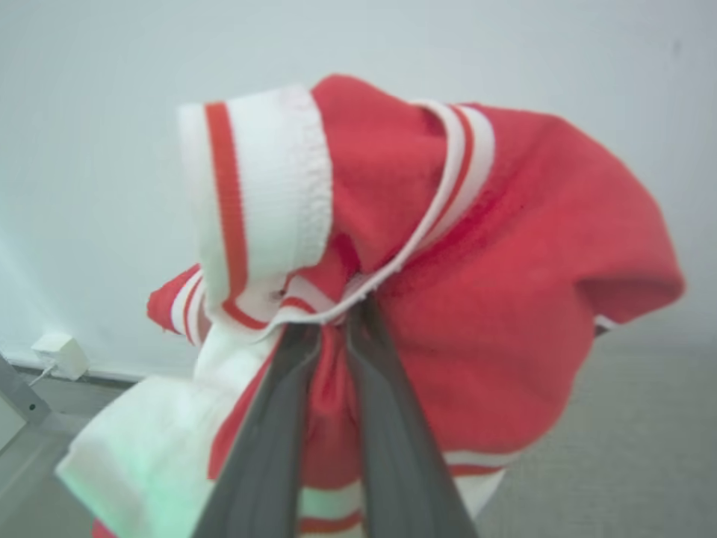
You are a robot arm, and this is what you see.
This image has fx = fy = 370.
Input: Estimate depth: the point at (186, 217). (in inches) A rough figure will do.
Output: ~20 inches.
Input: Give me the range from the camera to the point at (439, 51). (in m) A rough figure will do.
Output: ~0.36 metres.
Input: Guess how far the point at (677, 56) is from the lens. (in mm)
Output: ~334 millimetres.
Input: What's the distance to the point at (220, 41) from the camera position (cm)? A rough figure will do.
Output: ~39 centimetres.
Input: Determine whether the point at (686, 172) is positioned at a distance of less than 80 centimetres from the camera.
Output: Yes.
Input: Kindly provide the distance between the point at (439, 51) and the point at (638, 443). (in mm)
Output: ~379 millimetres.
